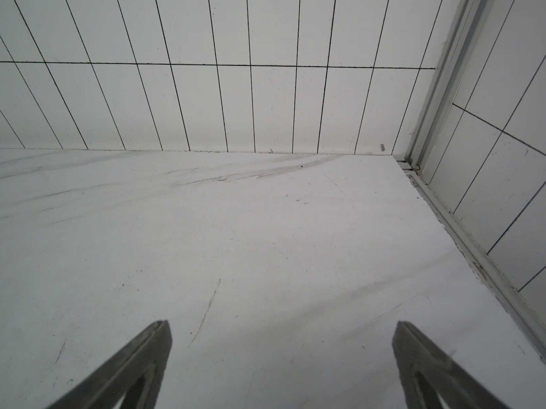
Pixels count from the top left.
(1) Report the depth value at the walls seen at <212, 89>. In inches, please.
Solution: Estimated at 17.7 inches.
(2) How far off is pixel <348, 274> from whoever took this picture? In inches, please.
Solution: Its depth is about 9.6 inches.
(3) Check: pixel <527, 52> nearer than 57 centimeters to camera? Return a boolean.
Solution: True
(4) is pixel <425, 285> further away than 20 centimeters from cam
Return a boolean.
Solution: True
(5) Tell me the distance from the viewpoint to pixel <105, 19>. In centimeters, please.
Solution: 39.9 centimeters or so.
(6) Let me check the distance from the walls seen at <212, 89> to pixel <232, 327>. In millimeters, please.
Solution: About 399 millimeters, straight-line.
